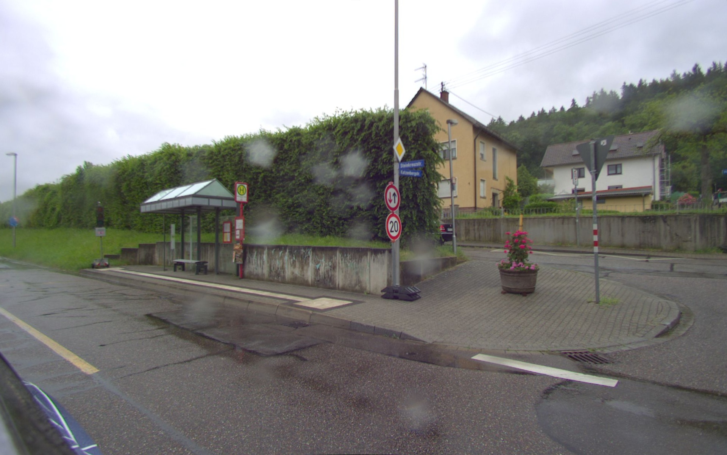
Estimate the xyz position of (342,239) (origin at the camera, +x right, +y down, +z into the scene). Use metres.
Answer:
(-0.47, 0.38, 11.77)

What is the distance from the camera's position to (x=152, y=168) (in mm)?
20205

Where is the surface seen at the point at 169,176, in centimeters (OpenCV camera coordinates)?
(-958, -245, 1915)

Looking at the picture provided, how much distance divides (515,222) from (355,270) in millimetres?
11034

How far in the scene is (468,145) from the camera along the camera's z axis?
26885 mm

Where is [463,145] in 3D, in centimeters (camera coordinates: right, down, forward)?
(758, -566, 2709)

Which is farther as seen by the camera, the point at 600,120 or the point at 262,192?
the point at 262,192

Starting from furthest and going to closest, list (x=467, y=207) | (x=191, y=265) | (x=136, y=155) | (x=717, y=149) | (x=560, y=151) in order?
1. (x=560, y=151)
2. (x=467, y=207)
3. (x=136, y=155)
4. (x=717, y=149)
5. (x=191, y=265)

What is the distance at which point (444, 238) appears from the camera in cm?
1059

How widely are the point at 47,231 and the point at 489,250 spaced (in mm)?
38442

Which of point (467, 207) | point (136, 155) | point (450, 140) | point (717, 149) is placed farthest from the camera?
point (467, 207)

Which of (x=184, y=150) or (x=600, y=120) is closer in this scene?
(x=600, y=120)

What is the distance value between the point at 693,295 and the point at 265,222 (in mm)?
13189

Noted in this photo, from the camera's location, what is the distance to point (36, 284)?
41.6 feet

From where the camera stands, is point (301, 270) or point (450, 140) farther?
point (450, 140)

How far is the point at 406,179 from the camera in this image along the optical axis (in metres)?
10.3

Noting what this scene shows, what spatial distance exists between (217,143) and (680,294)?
16.3 meters

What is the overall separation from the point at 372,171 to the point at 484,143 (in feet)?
66.5

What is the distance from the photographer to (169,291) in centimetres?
1080

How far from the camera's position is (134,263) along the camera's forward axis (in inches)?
711

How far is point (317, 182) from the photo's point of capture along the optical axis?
43.1 ft

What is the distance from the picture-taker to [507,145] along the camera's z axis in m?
32.2

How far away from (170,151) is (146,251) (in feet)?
16.8
